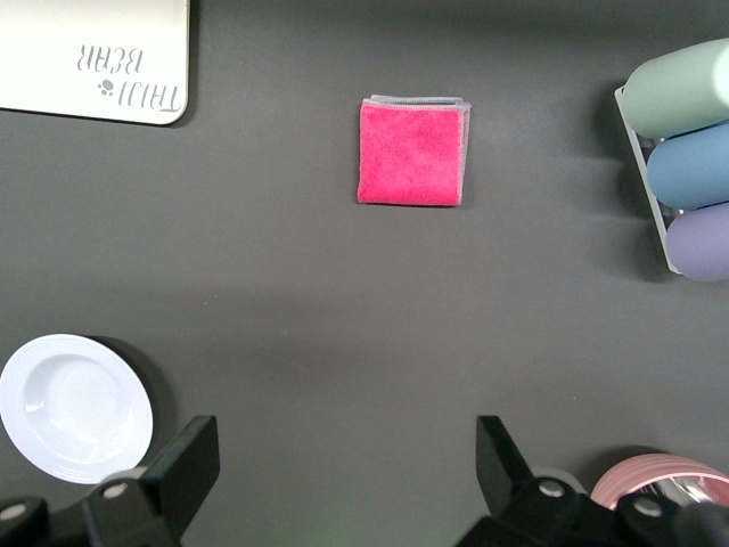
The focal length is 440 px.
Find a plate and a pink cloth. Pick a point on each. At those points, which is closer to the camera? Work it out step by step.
Plate: at (74, 403), depth ≈ 62.0 cm
Pink cloth: at (414, 145), depth ≈ 49.9 cm
Depths: 49.9 < 62.0
Closer to the camera: pink cloth
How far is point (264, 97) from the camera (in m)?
0.52
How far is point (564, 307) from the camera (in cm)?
53.5
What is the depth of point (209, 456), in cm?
14.4
